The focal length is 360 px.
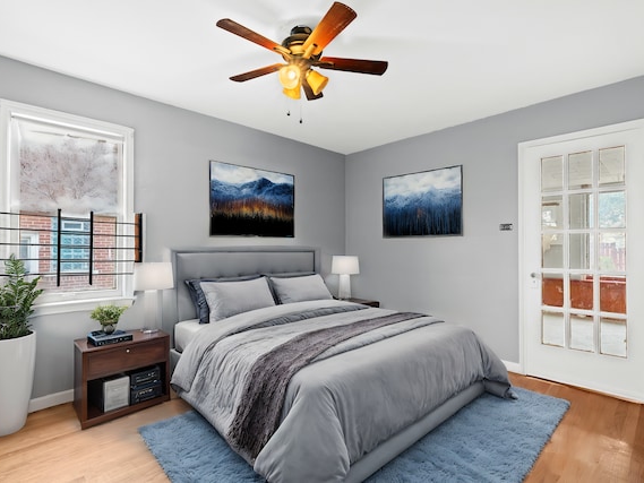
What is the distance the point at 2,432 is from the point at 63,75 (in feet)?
8.73

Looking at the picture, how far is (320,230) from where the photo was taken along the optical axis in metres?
4.92

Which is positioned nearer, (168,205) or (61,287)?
(61,287)

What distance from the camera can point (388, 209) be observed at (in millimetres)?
4763

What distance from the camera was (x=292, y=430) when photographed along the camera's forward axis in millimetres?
1682

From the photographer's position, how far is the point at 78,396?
2.47m

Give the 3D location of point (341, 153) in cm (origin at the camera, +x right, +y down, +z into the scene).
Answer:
(28, -129, 523)

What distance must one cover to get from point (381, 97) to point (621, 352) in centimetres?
301

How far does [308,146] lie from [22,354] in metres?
3.67

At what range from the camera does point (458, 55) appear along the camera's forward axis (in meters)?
2.62

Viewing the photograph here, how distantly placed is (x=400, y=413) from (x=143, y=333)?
2.09m

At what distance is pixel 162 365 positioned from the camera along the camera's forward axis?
286 cm

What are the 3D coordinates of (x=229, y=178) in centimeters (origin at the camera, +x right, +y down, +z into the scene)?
(-102, -70, 388)

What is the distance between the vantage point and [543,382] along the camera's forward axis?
11.1 ft

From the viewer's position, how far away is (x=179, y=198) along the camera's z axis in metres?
3.48

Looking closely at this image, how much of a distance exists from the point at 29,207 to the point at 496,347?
176 inches

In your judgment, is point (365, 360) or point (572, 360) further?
point (572, 360)

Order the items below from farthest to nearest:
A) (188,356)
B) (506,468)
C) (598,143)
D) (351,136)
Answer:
(351,136) > (598,143) > (188,356) > (506,468)

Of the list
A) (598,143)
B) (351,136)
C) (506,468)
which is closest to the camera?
(506,468)

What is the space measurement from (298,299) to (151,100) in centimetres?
239

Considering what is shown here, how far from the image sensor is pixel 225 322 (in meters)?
2.77

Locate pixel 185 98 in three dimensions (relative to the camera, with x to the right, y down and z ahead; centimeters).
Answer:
(-128, -133, 329)
